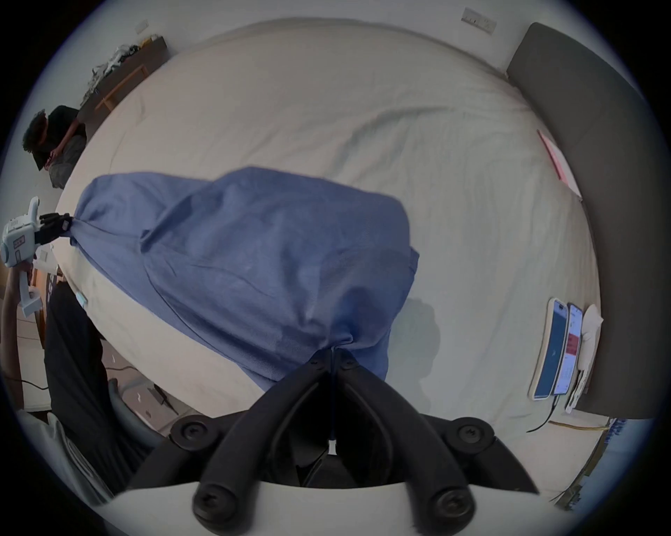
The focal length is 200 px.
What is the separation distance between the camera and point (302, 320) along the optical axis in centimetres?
15.9

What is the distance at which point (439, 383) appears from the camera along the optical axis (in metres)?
0.151

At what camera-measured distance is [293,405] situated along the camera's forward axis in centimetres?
6.1

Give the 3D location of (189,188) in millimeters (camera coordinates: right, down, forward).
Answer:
(-182, -99, 189)

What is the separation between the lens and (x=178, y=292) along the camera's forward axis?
0.166 meters

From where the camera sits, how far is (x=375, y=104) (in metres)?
0.231

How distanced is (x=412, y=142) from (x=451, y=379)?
0.282 m

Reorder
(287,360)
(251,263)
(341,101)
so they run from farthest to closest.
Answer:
(341,101) > (251,263) > (287,360)

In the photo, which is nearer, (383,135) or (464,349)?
(464,349)

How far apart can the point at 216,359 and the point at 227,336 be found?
30 mm

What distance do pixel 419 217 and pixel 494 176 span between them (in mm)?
173

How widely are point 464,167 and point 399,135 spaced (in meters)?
0.099

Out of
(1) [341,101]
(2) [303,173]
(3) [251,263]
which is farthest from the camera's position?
(1) [341,101]

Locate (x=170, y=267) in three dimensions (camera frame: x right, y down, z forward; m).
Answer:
(-0.185, -0.001, 0.172)

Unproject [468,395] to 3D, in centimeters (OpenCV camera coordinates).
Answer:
(13.8, 13.3, 14.8)

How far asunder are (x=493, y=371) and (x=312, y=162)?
0.311 m

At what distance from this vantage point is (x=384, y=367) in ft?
0.509

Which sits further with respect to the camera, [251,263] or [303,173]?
[303,173]

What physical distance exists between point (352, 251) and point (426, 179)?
13.0 cm

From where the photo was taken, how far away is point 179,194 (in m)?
0.185

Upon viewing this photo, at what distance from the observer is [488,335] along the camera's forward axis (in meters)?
0.161

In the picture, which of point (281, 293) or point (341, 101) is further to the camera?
point (341, 101)

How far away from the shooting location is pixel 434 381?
152mm
